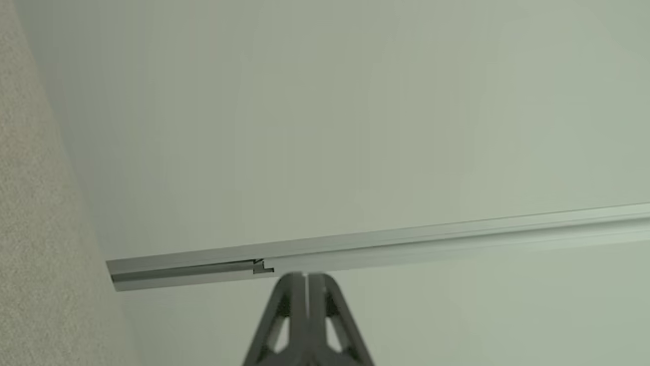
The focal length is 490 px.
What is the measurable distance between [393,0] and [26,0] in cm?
39.1

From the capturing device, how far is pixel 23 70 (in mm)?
326

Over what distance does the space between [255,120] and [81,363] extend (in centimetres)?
33.7

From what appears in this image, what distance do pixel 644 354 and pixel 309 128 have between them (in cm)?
68.7

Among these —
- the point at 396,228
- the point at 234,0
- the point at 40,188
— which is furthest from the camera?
the point at 396,228

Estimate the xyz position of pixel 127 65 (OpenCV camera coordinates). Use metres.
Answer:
(-0.223, -0.131, 0.554)

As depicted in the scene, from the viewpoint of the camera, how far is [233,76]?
1.853 ft

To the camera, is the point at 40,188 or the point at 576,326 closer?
the point at 40,188

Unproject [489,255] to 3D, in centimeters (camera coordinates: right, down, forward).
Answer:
(23.0, 10.4, 69.0)

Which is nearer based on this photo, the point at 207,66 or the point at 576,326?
the point at 207,66

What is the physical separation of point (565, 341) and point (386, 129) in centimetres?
48.2

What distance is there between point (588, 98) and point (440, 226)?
23.3 cm

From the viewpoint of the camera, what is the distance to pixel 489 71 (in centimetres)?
56.9

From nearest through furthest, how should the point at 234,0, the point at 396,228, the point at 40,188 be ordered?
the point at 40,188, the point at 234,0, the point at 396,228

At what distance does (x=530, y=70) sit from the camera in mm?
568

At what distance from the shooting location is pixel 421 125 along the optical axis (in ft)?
1.958

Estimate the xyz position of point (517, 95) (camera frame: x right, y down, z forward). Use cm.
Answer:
(22.1, -10.0, 58.1)

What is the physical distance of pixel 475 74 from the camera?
57.1cm

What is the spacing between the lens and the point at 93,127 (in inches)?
22.95

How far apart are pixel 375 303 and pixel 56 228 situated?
49.0 centimetres

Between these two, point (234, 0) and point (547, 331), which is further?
point (547, 331)

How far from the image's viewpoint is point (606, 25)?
547mm

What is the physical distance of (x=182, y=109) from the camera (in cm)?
57.8
